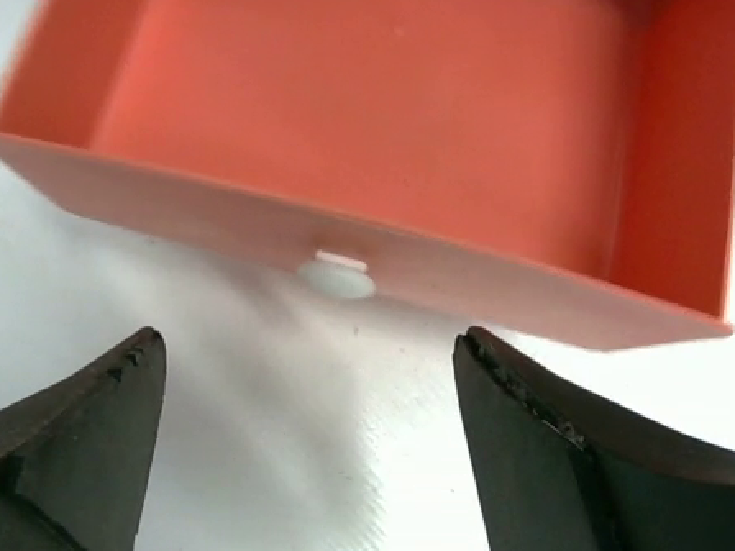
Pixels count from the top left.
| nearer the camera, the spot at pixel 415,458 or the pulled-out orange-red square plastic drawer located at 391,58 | pulled-out orange-red square plastic drawer located at 391,58 |
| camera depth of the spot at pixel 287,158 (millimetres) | 213 |
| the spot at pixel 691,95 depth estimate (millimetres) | 198 |
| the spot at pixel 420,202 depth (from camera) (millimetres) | 216 |
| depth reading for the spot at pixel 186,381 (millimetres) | 260 |
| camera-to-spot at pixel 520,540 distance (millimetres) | 109 |
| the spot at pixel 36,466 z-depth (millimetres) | 79 |
